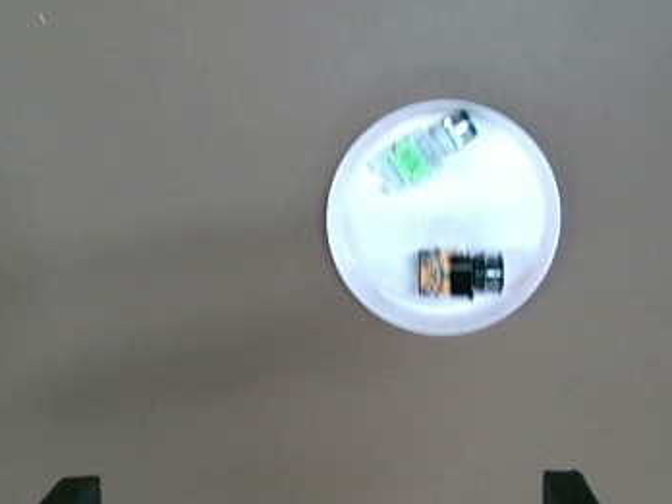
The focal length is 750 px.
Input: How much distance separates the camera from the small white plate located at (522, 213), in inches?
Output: 23 in
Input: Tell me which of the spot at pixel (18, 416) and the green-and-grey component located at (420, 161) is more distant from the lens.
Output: the spot at pixel (18, 416)
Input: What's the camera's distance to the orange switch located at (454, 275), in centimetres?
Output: 60 cm
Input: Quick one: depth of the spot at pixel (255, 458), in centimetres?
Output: 65 cm
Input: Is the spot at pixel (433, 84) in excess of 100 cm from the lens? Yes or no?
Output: no
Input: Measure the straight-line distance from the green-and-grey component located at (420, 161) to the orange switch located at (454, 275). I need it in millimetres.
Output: 99 mm
